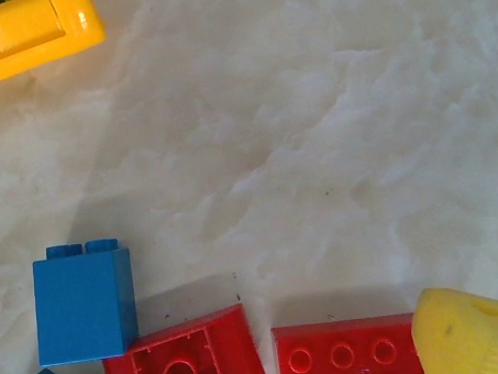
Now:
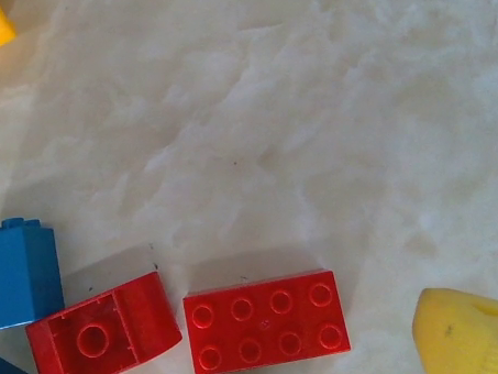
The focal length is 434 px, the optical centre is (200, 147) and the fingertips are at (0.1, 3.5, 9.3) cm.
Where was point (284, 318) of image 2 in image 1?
[386, 369]
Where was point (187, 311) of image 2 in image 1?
[281, 352]
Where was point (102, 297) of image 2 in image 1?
[193, 332]
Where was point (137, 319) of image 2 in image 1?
[227, 357]
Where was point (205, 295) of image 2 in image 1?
[301, 336]
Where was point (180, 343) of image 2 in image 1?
out of view
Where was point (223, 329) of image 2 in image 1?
out of view
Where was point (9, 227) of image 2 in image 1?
[95, 250]
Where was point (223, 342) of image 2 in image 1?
out of view
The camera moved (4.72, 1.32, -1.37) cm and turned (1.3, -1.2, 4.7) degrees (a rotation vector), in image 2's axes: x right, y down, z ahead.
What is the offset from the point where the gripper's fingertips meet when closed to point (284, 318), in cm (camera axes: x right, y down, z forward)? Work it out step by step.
In image 1: (386, 369)
Lens distortion: small
With the camera's turn undone = (386, 369) rotated by (-1.3, 1.2, -4.7) degrees = (418, 367)
Shift in x = 418 - 284 = 134 px
Pixels from centre = 418 - 200 = 218 px
Depth = (focal length × move right - pixels from centre × move ahead) / shift = (434 × 4.72 - 218 × (-1.37)) / 134 = (2048.48 - (-298.66)) / 134 = 2347.14 / 134 = 17.5 cm
Right of the camera = (x - centre x) × depth / focal length = (284 - 200) × 17.5 / 434 = 3.4 cm
Down from the camera = (y - centre y) × depth / focal length = (318 - 147) × 17.5 / 434 = 6.9 cm
From the fingertips = (right, down, depth) - fingertips = (3.4, 6.9, 17.5) - (0.1, 3.5, 9.3) = (3.3, 3.4, 8.2) cm
If I closed now, would that point be between the fingertips? no
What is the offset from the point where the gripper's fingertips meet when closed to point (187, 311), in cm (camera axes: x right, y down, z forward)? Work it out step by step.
In image 1: (281, 352)
Lens distortion: small
With the camera's turn undone = (281, 352) rotated by (-1.3, 1.2, -4.7) degrees = (309, 357)
Shift in x = 309 - 187 = 122 px
Pixels from centre = 309 - 200 = 109 px
Depth = (focal length × move right - pixels from centre × move ahead) / shift = (434 × 4.72 - 109 × (-1.37)) / 122 = (2048.48 - (-149.33)) / 122 = 2197.81 / 122 = 18.0 cm
Right of the camera = (x - centre x) × depth / focal length = (187 - 200) × 18.0 / 434 = -0.5 cm
Down from the camera = (y - centre y) × depth / focal length = (311 - 147) × 18.0 / 434 = 6.8 cm
From the fingertips = (right, down, depth) - fingertips = (-0.5, 6.8, 18.0) - (0.1, 3.5, 9.3) = (-0.6, 3.3, 8.7) cm
If I closed now, would that point be between the fingertips? no
